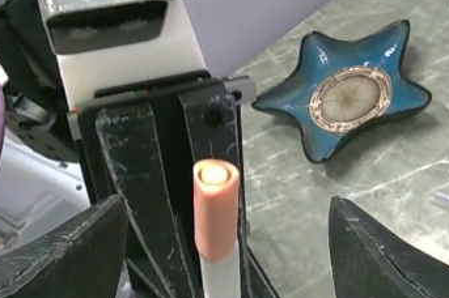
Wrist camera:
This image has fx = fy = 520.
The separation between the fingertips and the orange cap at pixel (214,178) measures 18 mm.
